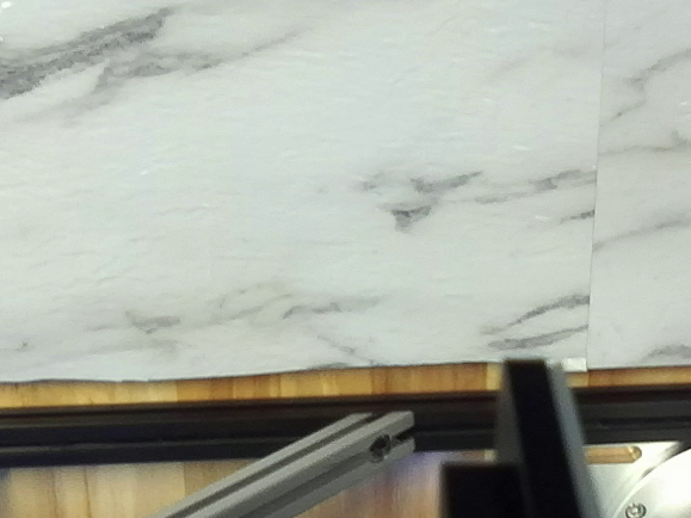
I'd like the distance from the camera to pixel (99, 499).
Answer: Close to 561 mm.
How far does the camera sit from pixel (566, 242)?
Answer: 528 mm, roughly.
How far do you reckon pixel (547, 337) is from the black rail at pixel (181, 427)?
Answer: Looks like 162 mm.
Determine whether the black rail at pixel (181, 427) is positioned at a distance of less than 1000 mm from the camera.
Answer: Yes.
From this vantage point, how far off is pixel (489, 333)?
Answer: The depth is 539 mm.
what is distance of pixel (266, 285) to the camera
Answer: 528 mm, roughly.
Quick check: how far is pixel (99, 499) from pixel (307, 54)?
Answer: The distance is about 218 mm.
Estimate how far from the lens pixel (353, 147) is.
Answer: Looks like 511 mm.
